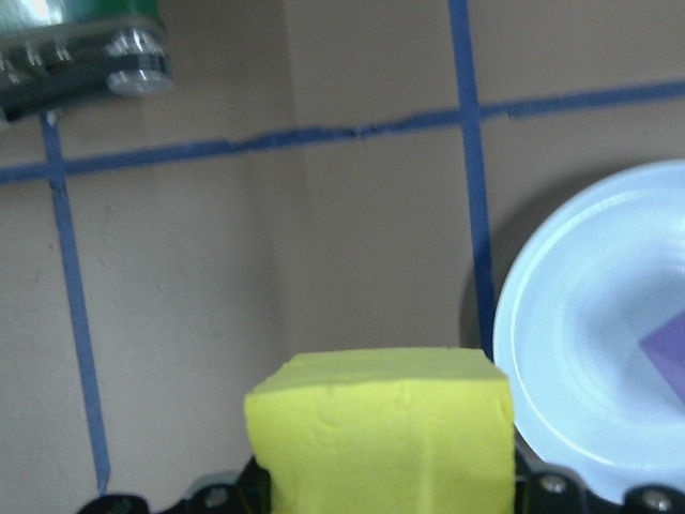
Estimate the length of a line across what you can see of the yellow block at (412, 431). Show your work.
Physical span ≈ 6.6 cm
Endpoints: (247, 431), (513, 431)
Span in the image = 513 - 247 = 266 px
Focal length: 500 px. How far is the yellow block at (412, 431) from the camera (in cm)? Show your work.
Depth = focal length * physical span / span in the image = 500 * 6.6 / 266 = 12.4 cm
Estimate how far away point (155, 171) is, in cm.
28.8
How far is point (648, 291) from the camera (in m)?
0.267
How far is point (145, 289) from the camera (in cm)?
29.6
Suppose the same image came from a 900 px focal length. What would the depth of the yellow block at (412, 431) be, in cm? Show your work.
Depth = focal length * physical span / span in the image = 900 * 6.6 / 266 = 22.3 cm
